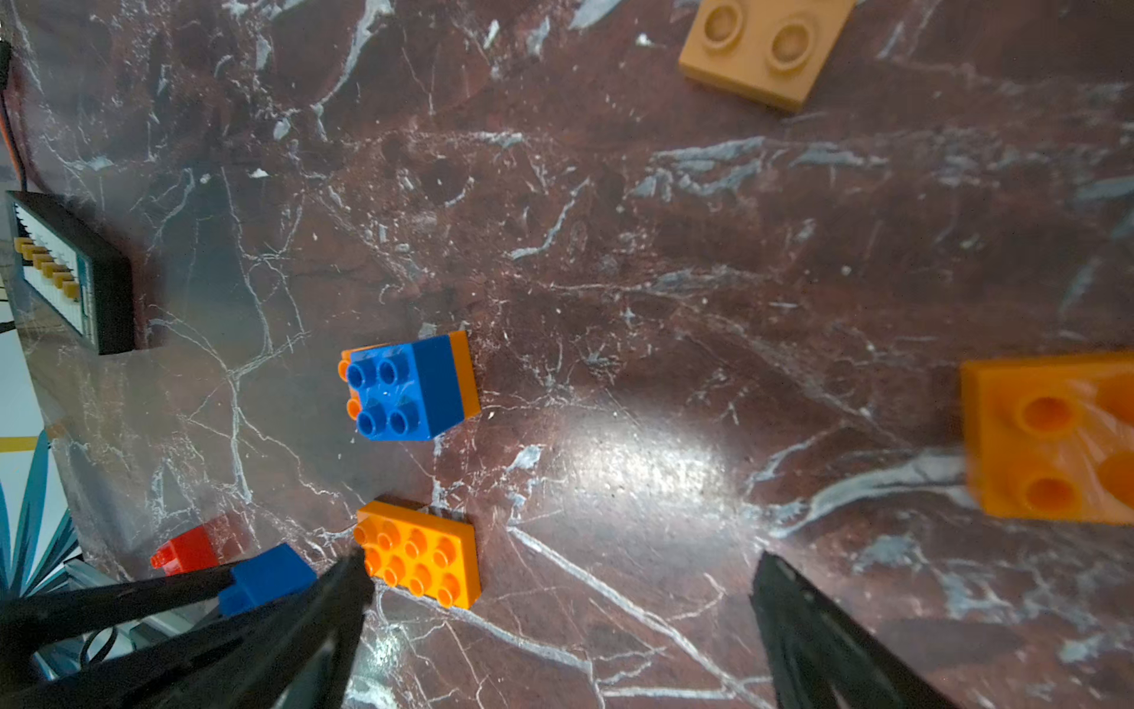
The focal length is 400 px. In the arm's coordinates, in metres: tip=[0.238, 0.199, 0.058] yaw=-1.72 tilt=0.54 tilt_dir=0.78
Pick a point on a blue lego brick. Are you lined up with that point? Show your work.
Blue lego brick: pixel (273, 574)
Spot straight below the gripper: (621, 484)
Gap right in the image ≈ -0.120 m
Gap up in the image ≈ -0.039 m
Image right, in the arm's axes = (cos(yaw), sin(yaw)) = (cos(-1.72), sin(-1.72)) = (-0.149, -0.989)
Image up, in the arm's axes = (-sin(yaw), cos(yaw)) = (0.989, -0.149)
Move = gap right · image right + gap up · image up = -0.120 · (-0.149, -0.989) + (-0.039) · (0.989, -0.149) = (-0.021, 0.124) m
Goal = tip + move = (0.238, 0.199) + (-0.021, 0.124) = (0.217, 0.323) m
Distance to move = √((-0.021)² + 0.124²) = 0.126 m
Lined up (within 0.02 m)? 0.126 ≥ 0.02, so no
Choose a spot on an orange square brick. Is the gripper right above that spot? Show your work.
Orange square brick: pixel (758, 45)
Spot straight below the gripper: (621, 484)
Gap right in the image ≈ 0.034 m
Gap up in the image ≈ 0.115 m
Image right, in the arm's axes = (cos(yaw), sin(yaw)) = (cos(-1.72), sin(-1.72)) = (-0.149, -0.989)
Image up, in the arm's axes = (-sin(yaw), cos(yaw)) = (0.989, -0.149)
Move = gap right · image right + gap up · image up = 0.034 · (-0.149, -0.989) + 0.115 · (0.989, -0.149) = (0.109, -0.051) m
Goal = tip + move = (0.238, 0.199) + (0.109, -0.051) = (0.347, 0.148) m
Distance to move = √(0.109² + (-0.051)²) = 0.120 m
Lined up (within 0.02 m)? 0.120 ≥ 0.02, so no
